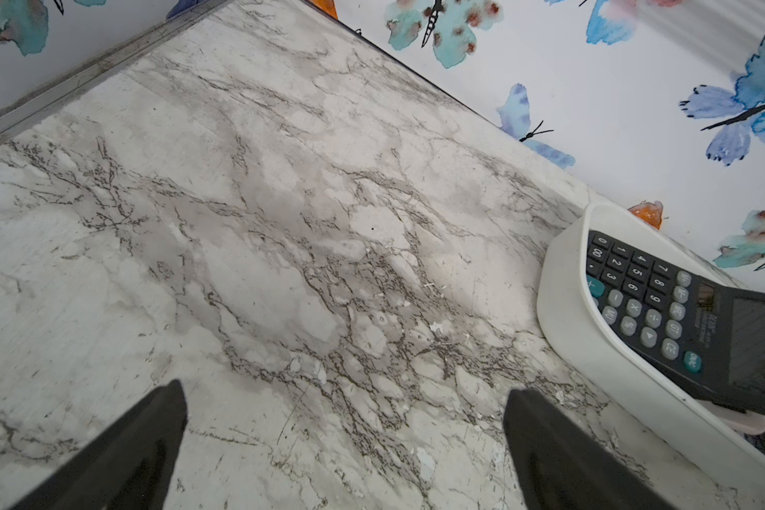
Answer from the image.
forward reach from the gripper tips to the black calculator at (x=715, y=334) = 143 mm.
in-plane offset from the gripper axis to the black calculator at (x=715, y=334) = Right 299 mm, down 122 mm.
